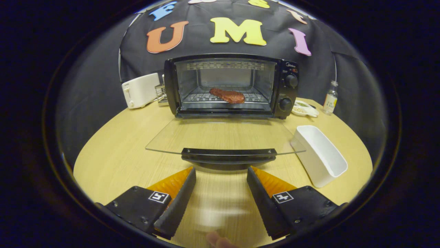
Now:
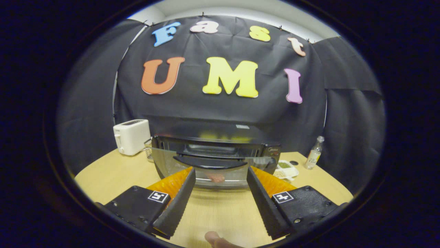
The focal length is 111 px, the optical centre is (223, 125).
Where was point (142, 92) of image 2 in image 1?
[149, 54]
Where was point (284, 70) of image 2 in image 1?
[289, 29]
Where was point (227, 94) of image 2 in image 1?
[235, 42]
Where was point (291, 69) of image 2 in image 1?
[295, 29]
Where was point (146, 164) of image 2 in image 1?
[157, 110]
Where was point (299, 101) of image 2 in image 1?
[308, 54]
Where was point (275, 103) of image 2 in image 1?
[284, 51]
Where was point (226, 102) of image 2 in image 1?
[235, 48]
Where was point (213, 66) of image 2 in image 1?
[218, 24]
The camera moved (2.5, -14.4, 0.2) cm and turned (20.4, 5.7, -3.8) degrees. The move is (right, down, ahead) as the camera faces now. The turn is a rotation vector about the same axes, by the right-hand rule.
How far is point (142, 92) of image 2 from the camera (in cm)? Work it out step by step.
Match in image 1: (149, 54)
Lens distortion: too large to triangulate
Depth ≈ 55.9 cm
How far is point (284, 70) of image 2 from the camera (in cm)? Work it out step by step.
Match in image 1: (289, 29)
Lens distortion: too large to triangulate
Depth ≈ 61.1 cm
